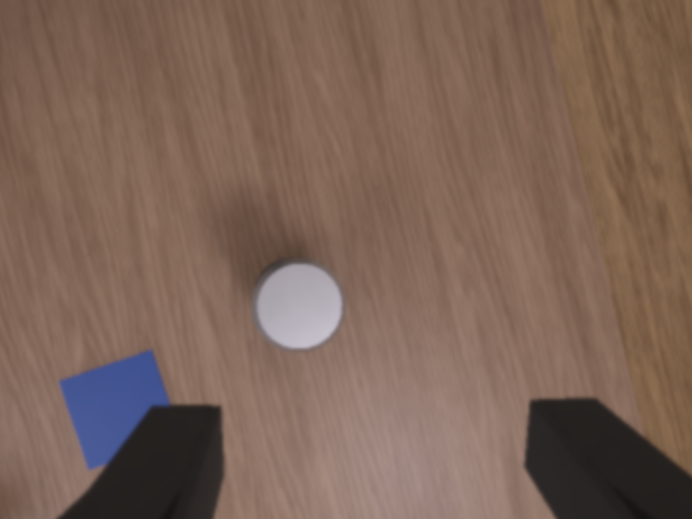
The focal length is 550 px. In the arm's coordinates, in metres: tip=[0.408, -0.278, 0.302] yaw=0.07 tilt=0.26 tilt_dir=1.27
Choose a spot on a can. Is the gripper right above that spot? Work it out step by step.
Can: pixel (298, 304)
Where the gripper would land: (287, 299)
Offset right in the picture ≈ 0.007 m
Offset up in the picture ≈ -0.002 m
Picture right, in the arm's axes = (cos(yaw), sin(yaw)) = (cos(0.07), sin(0.07)) = (0.998, 0.070)
Picture up, in the arm's axes = (-sin(yaw), cos(yaw)) = (-0.070, 0.998)
Move = offset right × picture right + offset up × picture up = 0.007 × (0.998, 0.070) + (-0.002) × (-0.070, 0.998) = (0.007, -0.002) m
Target = tip + move = (0.408, -0.278) + (0.007, -0.002) = (0.415, -0.280) m
Distance to move = √(0.007² + (-0.002)²) = 0.007 m
Lined up (within 0.02 m)? 0.007 < 0.02, so yes
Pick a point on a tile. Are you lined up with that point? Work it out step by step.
Tile: pixel (111, 403)
Where the gripper would land: (287, 299)
Offset right in the picture ≈ -0.146 m
Offset up in the picture ≈ -0.095 m
Picture right, in the arm's axes = (cos(yaw), sin(yaw)) = (cos(0.07), sin(0.07)) = (0.998, 0.070)
Picture up, in the arm's axes = (-sin(yaw), cos(yaw)) = (-0.070, 0.998)
Move = offset right × picture right + offset up × picture up = -0.146 × (0.998, 0.070) + (-0.095) × (-0.070, 0.998) = (-0.139, -0.105) m
Target = tip + move = (0.408, -0.278) + (-0.139, -0.105) = (0.269, -0.383) m
Distance to move = √((-0.139)² + (-0.105)²) = 0.174 m
Lined up (within 0.02 m)? 0.174 ≥ 0.02, so no
